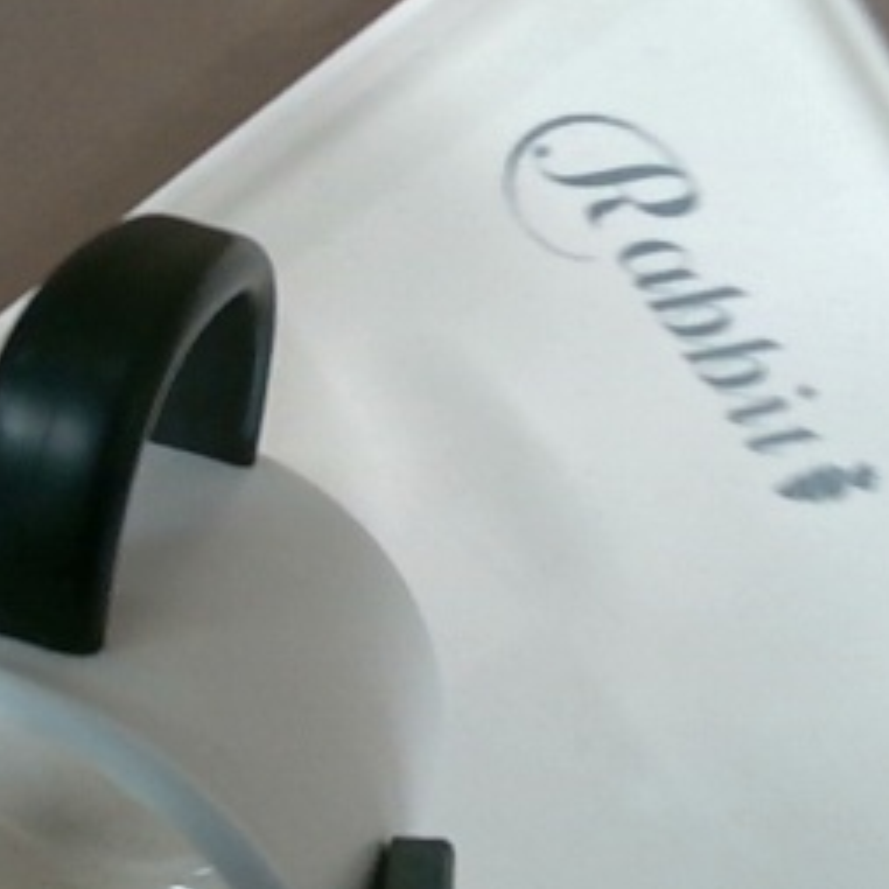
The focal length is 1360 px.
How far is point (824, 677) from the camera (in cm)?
26.1
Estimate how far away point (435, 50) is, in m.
0.22
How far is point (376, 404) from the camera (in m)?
0.25
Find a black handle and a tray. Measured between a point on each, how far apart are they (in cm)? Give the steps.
Black handle: at (141, 341), depth ~ 13.1 cm
Tray: at (866, 743), depth ~ 26.5 cm
Offset across the image ~ 13.1 cm
Depth offset = 26.5 - 13.1 = 13.4 cm
Distance = sqrt(offset across the image**2 + depth offset**2) = sqrt(13.1**2 + 13.4**2) = 18.7 cm
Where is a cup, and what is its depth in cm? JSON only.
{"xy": [103, 719], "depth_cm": 12.4}
